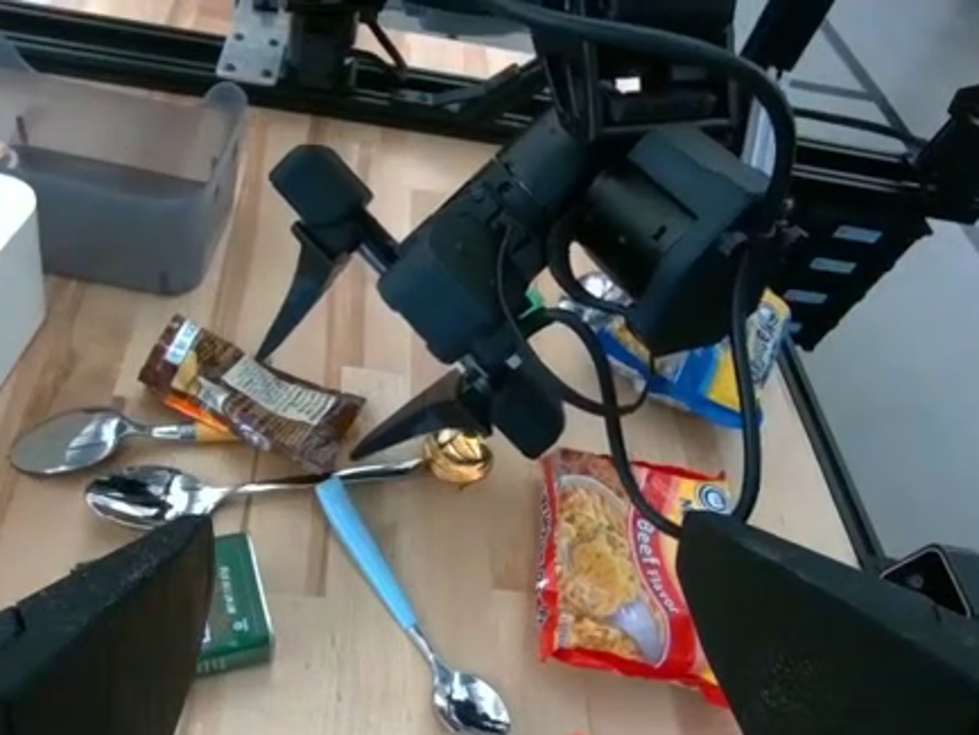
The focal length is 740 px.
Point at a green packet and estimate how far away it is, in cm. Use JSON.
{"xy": [238, 620], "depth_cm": 32.5}
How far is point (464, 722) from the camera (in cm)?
33.5
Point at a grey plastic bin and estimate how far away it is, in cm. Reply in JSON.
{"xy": [123, 157], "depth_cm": 55.7}
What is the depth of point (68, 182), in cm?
42.1
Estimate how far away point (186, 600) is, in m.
0.09
